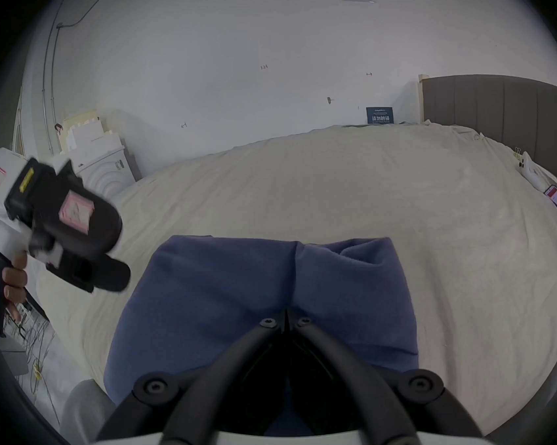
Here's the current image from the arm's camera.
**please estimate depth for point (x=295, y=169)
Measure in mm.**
approximately 382 mm

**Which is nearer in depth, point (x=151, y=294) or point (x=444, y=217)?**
point (x=151, y=294)

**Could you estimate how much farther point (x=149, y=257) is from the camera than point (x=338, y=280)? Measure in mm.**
approximately 119 mm

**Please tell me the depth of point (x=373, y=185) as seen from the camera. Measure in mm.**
approximately 262 mm

